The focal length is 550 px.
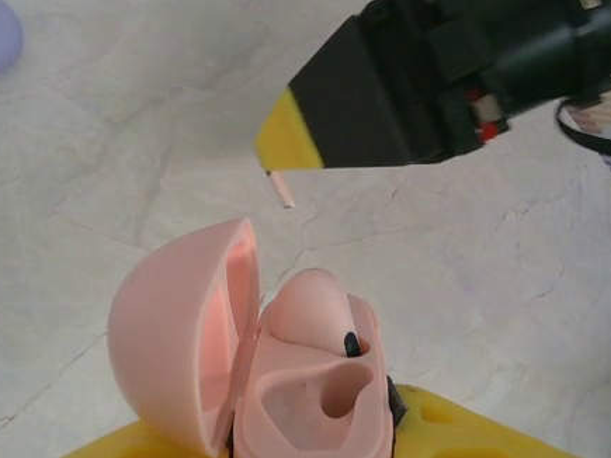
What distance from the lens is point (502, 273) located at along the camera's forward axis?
1.348ft

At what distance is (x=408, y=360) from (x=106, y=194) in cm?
19.5

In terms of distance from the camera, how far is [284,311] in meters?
0.087

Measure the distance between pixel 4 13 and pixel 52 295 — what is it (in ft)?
0.472

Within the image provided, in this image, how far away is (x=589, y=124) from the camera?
644mm

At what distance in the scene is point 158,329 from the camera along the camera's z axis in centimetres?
6.3

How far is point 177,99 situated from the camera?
32.5 centimetres

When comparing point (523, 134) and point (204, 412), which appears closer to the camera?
point (204, 412)

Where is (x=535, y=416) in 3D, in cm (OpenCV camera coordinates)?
(15.3, 12.4, 36.7)

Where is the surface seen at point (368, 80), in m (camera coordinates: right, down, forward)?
(0.023, -0.055, 0.201)

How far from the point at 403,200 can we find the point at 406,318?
0.089 meters

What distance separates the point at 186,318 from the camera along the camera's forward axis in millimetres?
63

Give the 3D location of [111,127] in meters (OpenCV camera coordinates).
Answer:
(-0.104, -0.055, 0.294)

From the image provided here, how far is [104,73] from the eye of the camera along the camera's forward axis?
1.004ft

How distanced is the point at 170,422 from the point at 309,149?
0.161 metres

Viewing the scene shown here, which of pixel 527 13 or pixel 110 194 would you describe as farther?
pixel 110 194

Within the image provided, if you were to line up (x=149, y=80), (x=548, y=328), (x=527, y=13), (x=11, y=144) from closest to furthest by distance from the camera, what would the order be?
(x=527, y=13) → (x=11, y=144) → (x=149, y=80) → (x=548, y=328)

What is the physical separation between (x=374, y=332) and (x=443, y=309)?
0.949 feet

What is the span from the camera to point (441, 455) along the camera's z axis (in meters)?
0.067

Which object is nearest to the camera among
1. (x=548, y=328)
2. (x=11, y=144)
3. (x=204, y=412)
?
(x=204, y=412)

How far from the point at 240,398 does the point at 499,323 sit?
34.8cm

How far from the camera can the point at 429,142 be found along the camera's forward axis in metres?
0.203

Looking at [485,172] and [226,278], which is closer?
[226,278]
